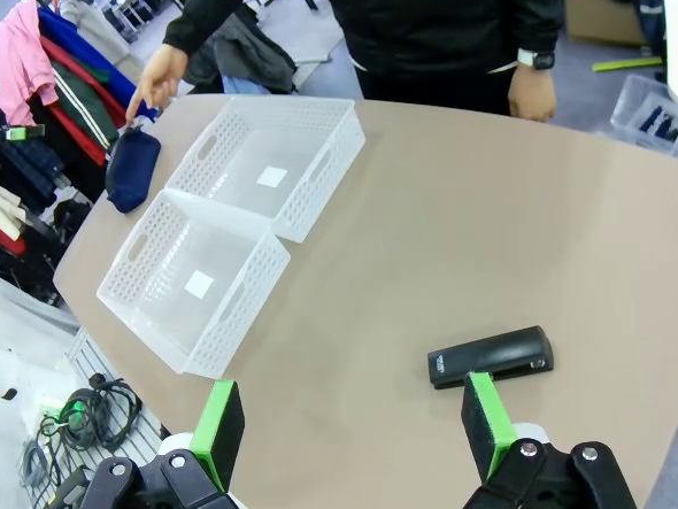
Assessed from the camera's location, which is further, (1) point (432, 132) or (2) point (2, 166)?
(2) point (2, 166)

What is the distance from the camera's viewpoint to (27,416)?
0.73 meters

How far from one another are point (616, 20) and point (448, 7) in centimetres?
170.5

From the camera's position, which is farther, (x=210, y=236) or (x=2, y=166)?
(x=2, y=166)

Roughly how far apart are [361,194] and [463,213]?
0.15 metres

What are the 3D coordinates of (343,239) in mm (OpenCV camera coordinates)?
(5, -19, 541)

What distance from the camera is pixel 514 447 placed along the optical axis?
3.51 inches

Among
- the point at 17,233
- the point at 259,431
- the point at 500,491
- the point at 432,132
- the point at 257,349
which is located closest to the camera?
the point at 500,491

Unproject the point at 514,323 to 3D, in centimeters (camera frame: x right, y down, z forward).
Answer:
(17.7, 6.9, 39.2)

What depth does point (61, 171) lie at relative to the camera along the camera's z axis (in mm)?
1617

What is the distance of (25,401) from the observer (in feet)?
2.35

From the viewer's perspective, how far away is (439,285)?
450mm

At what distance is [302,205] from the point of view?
53.7 centimetres

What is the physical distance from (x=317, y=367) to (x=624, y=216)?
0.39 m

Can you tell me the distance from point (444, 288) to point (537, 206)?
0.484 ft

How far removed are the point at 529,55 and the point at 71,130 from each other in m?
1.82

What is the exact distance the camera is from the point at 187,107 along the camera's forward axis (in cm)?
97.0

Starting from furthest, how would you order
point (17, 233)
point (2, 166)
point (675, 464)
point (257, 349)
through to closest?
point (17, 233), point (2, 166), point (675, 464), point (257, 349)

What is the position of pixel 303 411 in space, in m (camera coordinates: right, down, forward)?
(-0.040, 0.176, 0.444)

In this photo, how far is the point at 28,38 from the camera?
118.9 centimetres

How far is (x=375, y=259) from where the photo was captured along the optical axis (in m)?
0.51

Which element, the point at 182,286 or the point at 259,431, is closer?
the point at 259,431

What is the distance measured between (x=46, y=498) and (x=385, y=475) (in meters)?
0.91
